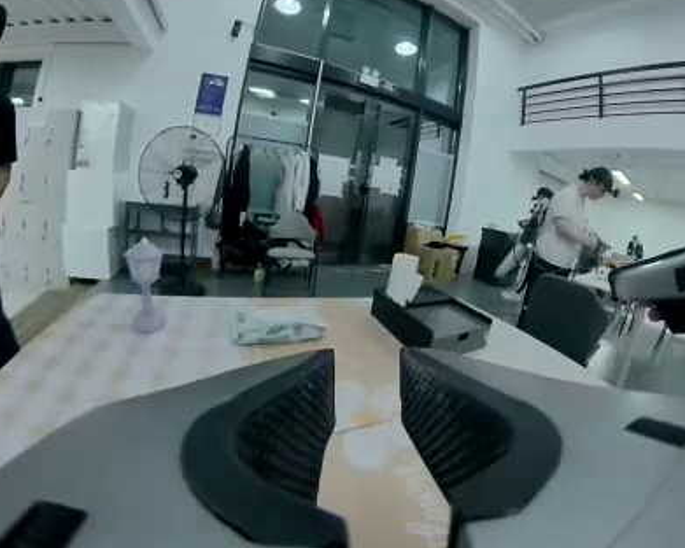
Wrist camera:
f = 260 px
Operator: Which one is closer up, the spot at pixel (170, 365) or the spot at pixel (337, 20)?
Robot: The spot at pixel (170, 365).
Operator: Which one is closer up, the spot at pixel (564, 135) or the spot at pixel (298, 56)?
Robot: The spot at pixel (298, 56).
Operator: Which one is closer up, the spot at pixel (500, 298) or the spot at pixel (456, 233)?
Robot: The spot at pixel (500, 298).
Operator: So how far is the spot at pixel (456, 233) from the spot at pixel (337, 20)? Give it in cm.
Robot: Roughly 394 cm in a straight line.
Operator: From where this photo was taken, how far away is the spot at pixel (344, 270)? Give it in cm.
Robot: About 382 cm from the camera.
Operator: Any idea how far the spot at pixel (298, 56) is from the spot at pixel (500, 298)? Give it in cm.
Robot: That's roughly 430 cm.
